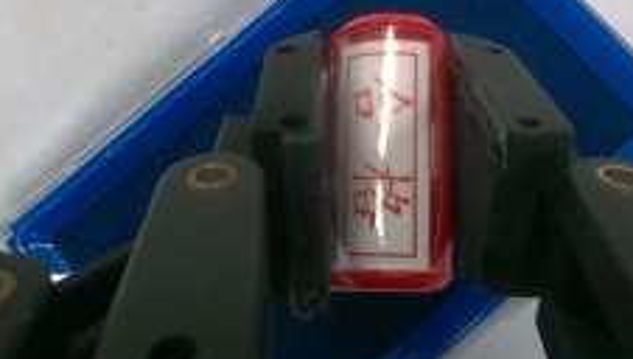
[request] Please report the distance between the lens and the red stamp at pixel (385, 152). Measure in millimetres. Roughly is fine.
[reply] Roughly 101 millimeters from the viewpoint.
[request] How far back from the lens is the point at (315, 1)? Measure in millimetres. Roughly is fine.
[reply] Maybe 137 millimeters.
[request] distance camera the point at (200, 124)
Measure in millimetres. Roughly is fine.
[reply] 141 millimeters.
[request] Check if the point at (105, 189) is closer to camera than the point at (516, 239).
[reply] No
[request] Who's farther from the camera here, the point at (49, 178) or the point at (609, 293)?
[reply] The point at (49, 178), it's more distant.
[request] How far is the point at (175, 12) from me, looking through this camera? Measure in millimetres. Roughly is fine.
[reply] That's 157 millimeters.
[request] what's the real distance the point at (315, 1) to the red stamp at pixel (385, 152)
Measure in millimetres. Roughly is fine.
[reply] They're about 52 millimeters apart.
